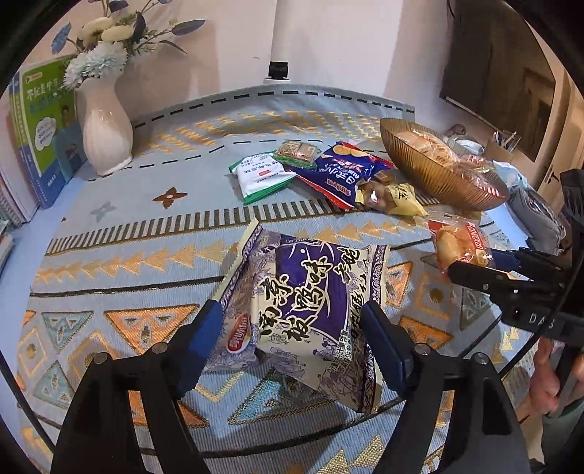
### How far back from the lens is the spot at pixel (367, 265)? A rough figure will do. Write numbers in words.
Thirteen centimetres.

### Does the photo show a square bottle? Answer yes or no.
No.

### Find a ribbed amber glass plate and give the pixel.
Not found.

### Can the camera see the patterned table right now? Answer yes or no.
Yes.

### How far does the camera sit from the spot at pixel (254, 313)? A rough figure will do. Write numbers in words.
Eleven centimetres.

